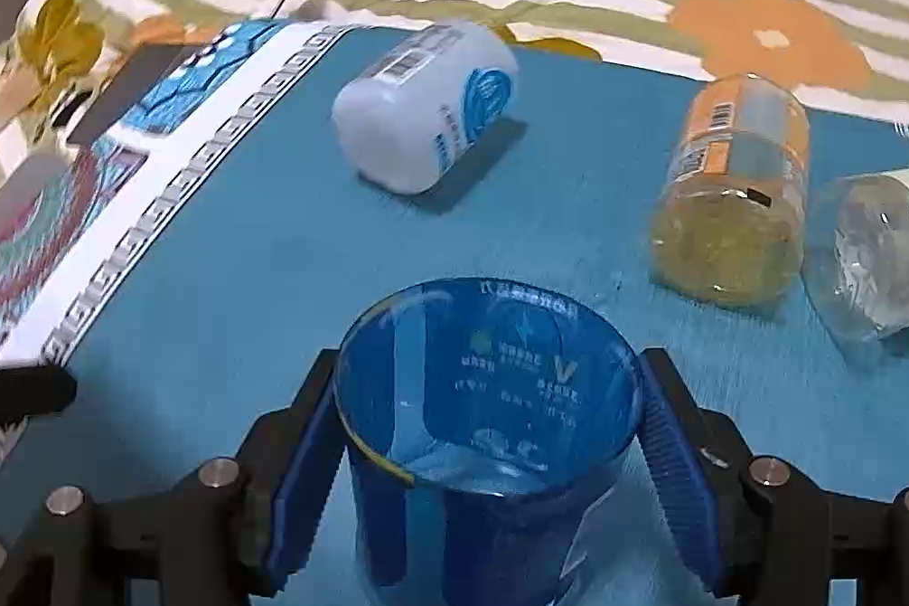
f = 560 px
need width of the white bottle at (434, 93)
(A) 2.0 cm (B) 3.4 cm (C) 5.6 cm

(C)

Give me the longest visible dimension of the white bottle at (434, 93).
(A) 9.2 cm (B) 17.8 cm

(A)

which is deeper the white bottle at (434, 93) or the blue translucent cup at (489, 403)
(A) the white bottle (B) the blue translucent cup

(A)

